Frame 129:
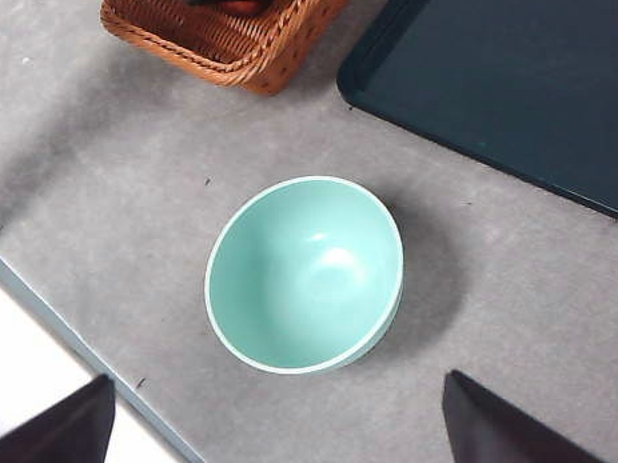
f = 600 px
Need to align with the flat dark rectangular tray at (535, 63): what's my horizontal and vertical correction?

6.5 inches to the right, 1.6 inches up

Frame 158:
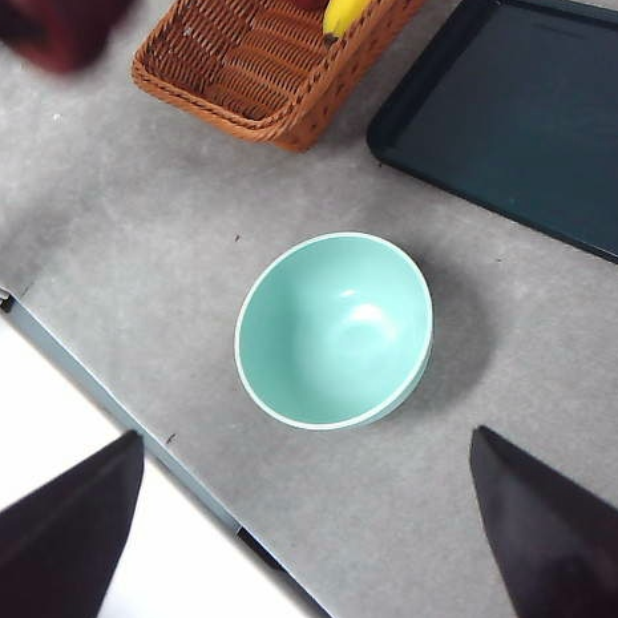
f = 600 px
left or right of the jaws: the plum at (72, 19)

Left

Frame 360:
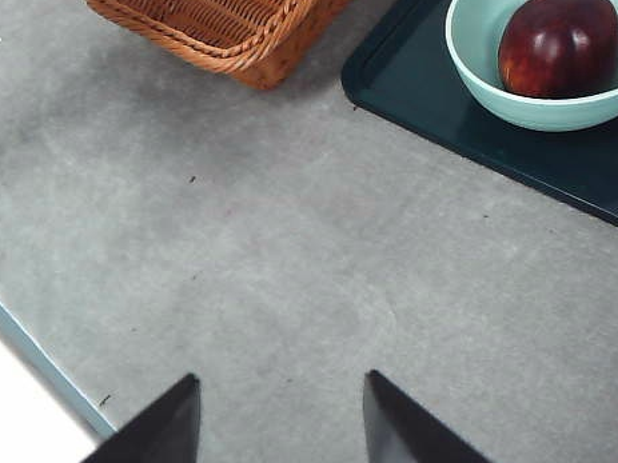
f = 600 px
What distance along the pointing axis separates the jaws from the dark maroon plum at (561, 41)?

Approximately 8.5 inches

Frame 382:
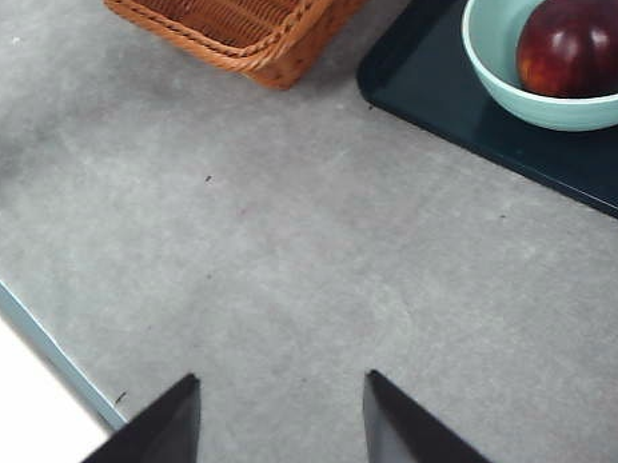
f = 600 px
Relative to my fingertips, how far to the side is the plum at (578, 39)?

5.9 inches to the right

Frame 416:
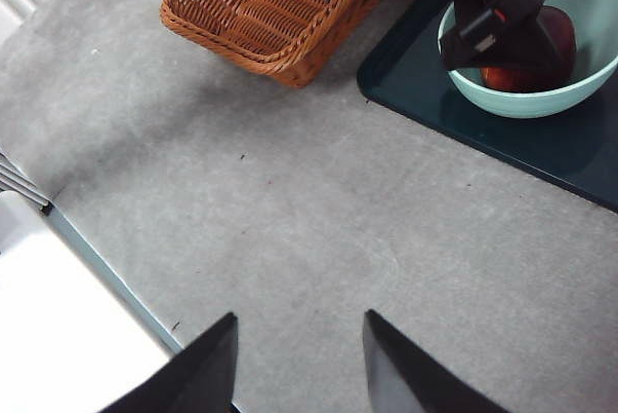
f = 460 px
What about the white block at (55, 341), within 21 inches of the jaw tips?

Yes

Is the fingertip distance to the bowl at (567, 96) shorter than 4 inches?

No

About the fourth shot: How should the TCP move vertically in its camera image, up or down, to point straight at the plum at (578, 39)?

Up

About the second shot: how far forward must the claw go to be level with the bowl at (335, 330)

Approximately 10.2 inches

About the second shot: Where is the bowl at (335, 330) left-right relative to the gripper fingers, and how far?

0.7 inches to the right

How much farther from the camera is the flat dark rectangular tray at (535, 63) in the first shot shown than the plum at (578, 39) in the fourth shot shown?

3.5 inches

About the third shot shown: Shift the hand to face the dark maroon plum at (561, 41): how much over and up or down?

5.6 inches to the right, 2.3 inches up

